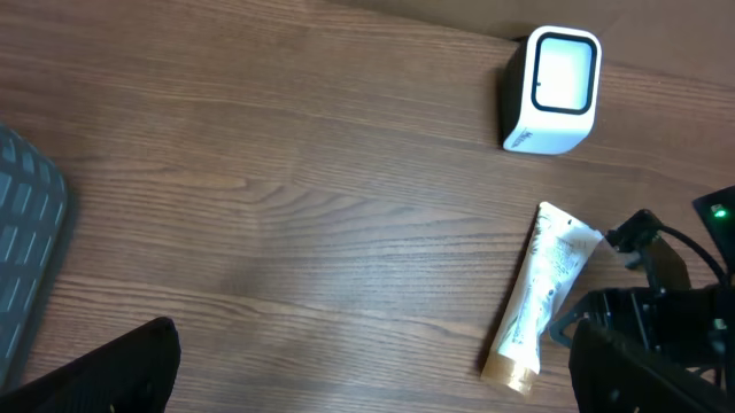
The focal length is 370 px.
range to the surface at column 659, row 274 (inches): 12.3
range to the surface at column 457, row 319 (inches): 15.7
range to the surface at column 706, row 43 (inches): 18.6
range to the surface at column 21, row 289 (inches): 11.6
range to the surface at column 650, row 85 (inches): 20.6
